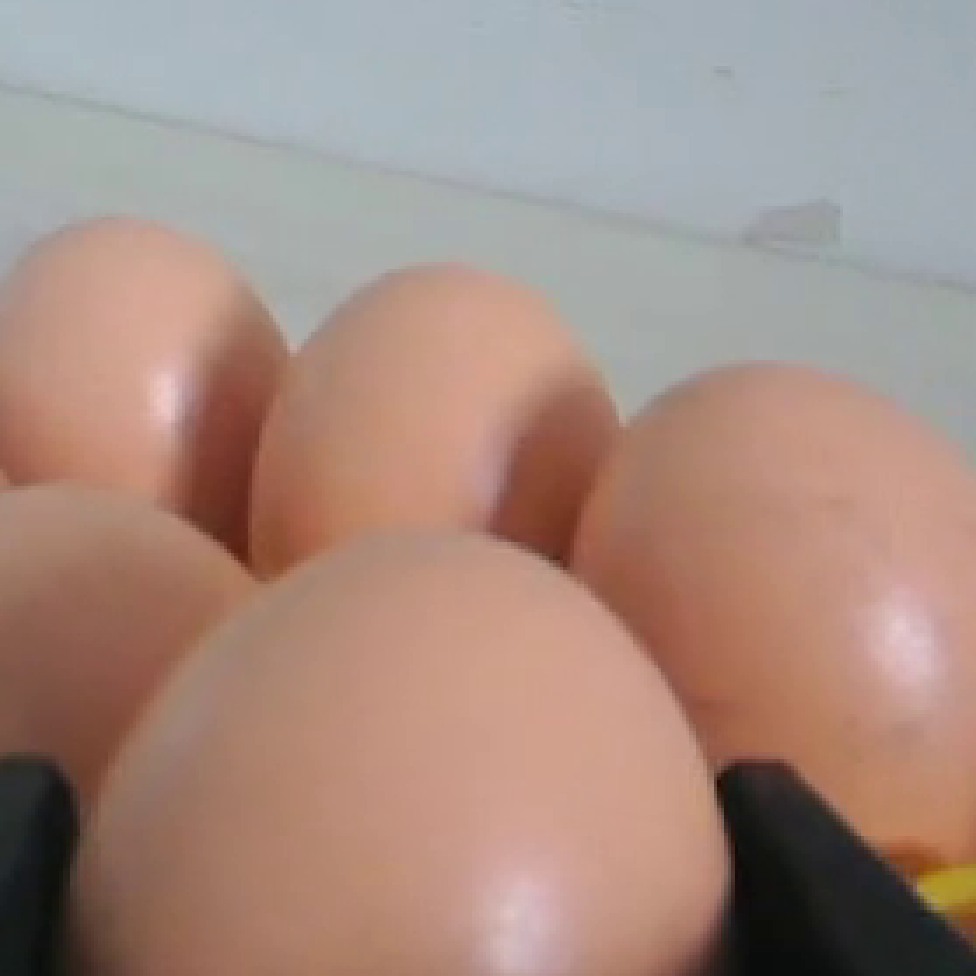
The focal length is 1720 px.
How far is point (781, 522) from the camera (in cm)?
15.7
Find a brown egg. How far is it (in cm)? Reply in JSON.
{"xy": [393, 918], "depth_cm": 9.0}
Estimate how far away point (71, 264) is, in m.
0.220
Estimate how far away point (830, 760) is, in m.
0.150
